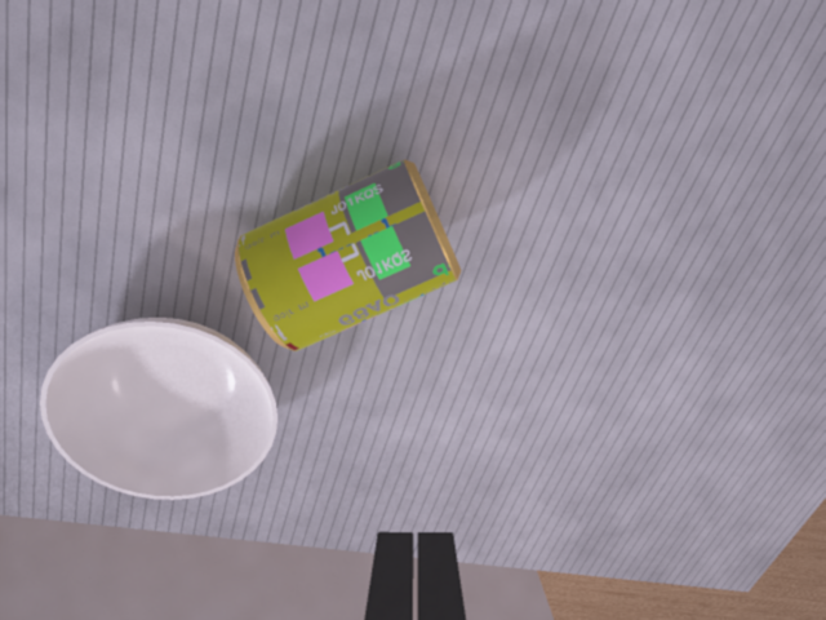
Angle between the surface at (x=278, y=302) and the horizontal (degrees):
13°
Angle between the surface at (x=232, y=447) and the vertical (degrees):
35°
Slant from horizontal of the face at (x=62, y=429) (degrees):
70°
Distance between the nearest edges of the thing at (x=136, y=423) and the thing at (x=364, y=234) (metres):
0.027 meters
